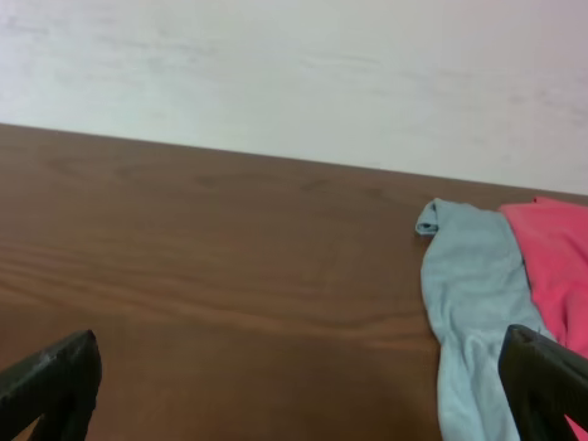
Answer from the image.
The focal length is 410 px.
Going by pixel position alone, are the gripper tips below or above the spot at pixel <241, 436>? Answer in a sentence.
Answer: In the image, the gripper tips are above the spot at pixel <241, 436>.
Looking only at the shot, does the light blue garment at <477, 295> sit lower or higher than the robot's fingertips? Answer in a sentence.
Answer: The light blue garment at <477, 295> is higher in the shot.
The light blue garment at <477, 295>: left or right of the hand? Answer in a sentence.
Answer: Measured against the claw, the light blue garment at <477, 295> lies right.
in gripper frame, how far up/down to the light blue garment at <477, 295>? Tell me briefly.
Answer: You'd move 154 millimetres down.
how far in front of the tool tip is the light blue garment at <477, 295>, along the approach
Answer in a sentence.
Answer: The approach depth from the fingertips to the light blue garment at <477, 295> is about 239 millimetres.
